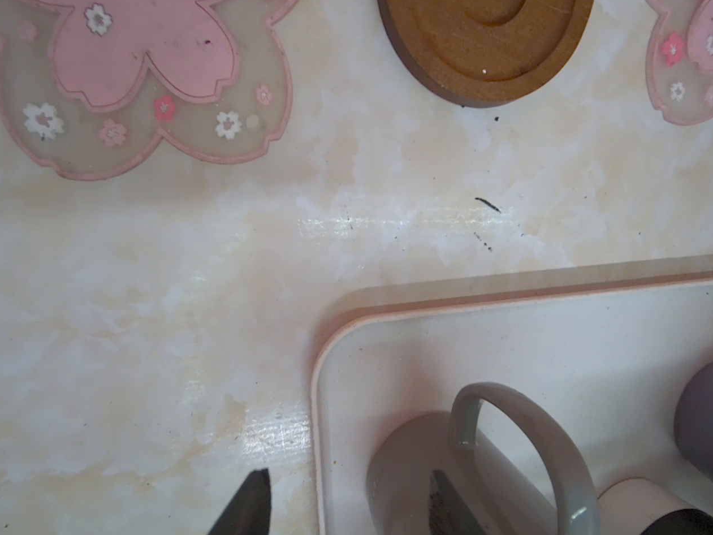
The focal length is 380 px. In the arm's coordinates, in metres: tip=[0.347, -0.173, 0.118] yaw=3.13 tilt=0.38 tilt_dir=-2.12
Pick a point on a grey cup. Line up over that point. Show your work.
Grey cup: at (407, 467)
Spot straight below the gripper: (308, 345)
Error right in the image: about 0.046 m
Error up in the image: about -0.051 m
Image right, in the arm's axes = (cos(yaw), sin(yaw)) = (cos(3.13), sin(3.13)) = (-1.000, 0.012)
Image up, in the arm's axes = (-sin(yaw), cos(yaw)) = (-0.012, -1.000)
Move = error right * image right + error up * image up = 0.046 * (-1.000, 0.012) + (-0.051) * (-0.012, -1.000) = (-0.045, 0.052) m
New position = tip + move = (0.347, -0.173) + (-0.045, 0.052) = (0.302, -0.121) m
Length of the move = sqrt((-0.045)^2 + 0.052^2) = 0.069 m
Lined up already (within 0.02 m)? 0.069 >= 0.02, so no
